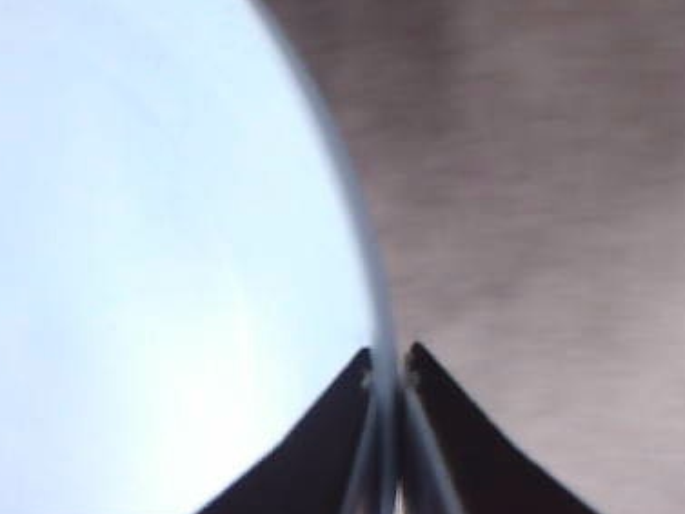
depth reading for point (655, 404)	21.1 cm
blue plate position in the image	(69, 233)
